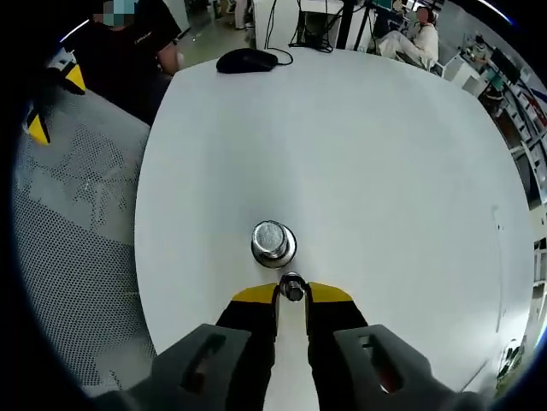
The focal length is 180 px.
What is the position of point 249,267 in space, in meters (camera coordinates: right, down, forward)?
(-0.031, 0.056, 0.154)

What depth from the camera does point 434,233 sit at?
6.39 inches

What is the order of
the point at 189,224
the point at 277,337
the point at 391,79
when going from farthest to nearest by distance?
1. the point at 391,79
2. the point at 189,224
3. the point at 277,337

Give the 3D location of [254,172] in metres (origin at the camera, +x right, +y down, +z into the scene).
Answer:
(-0.031, -0.034, 0.184)

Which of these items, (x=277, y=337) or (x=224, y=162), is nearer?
(x=277, y=337)

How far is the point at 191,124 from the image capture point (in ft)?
0.69

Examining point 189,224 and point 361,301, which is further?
point 189,224

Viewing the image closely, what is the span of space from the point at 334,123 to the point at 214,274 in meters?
0.22

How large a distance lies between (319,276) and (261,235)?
3.39 inches

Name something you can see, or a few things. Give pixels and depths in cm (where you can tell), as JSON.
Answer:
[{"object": "washer", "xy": [292, 288]}, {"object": "threaded stud", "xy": [273, 241], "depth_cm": 9.3}]

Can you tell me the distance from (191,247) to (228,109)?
18.5 centimetres

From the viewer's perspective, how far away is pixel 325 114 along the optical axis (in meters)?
0.21

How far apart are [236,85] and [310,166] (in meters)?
0.19

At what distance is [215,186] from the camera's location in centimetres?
17.9

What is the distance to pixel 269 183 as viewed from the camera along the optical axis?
0.18 metres

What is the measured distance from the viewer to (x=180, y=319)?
0.439 feet

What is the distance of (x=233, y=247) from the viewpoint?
159mm

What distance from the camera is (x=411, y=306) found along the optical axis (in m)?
0.14
